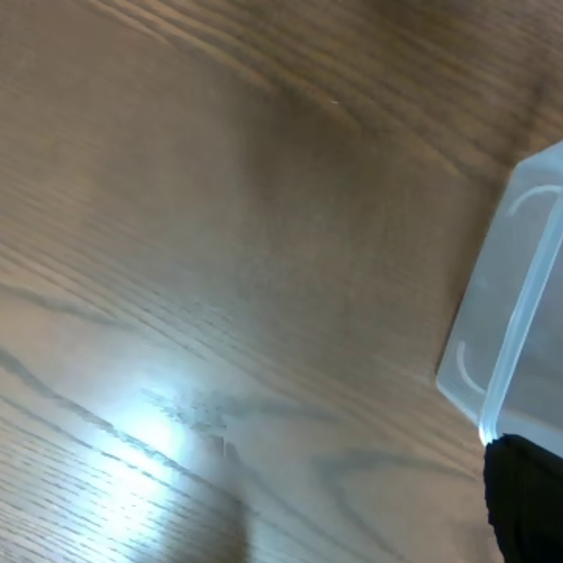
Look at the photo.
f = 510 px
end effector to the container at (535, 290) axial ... 0.143 m.
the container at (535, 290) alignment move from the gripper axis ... 0.140 m right; 0.037 m down.
